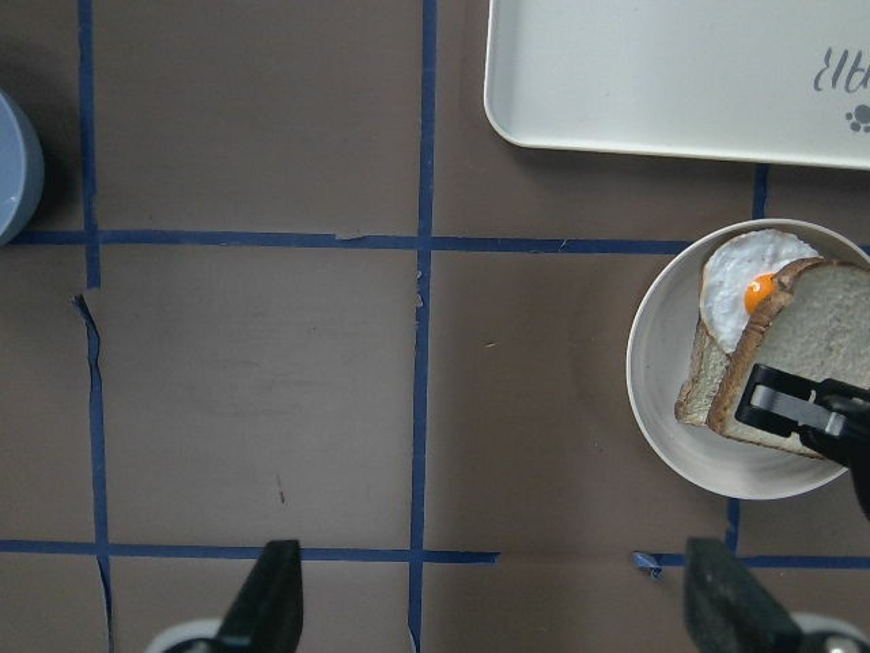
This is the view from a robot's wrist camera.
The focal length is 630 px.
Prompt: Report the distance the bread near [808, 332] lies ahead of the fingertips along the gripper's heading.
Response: 10.7 in

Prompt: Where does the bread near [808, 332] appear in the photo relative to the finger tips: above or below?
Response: Above

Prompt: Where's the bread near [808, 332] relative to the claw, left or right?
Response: Right

